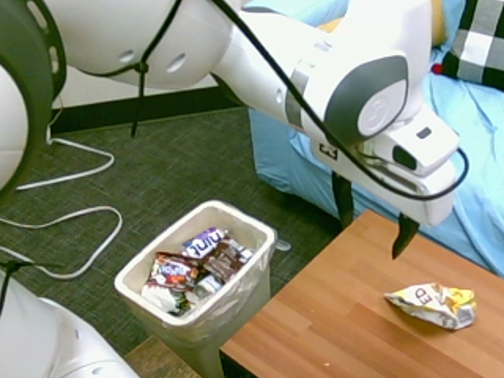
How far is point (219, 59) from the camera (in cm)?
37.8
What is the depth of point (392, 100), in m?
0.571
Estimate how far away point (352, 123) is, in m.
0.550
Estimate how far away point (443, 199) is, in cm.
68.0
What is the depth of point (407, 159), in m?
0.649
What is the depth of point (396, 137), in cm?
64.6
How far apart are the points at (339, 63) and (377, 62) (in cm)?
3.5
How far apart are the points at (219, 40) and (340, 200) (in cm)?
46.4
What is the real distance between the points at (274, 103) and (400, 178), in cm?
18.9
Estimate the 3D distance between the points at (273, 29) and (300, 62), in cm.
5.3
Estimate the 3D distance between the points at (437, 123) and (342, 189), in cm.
17.4
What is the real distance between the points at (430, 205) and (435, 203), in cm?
0.6
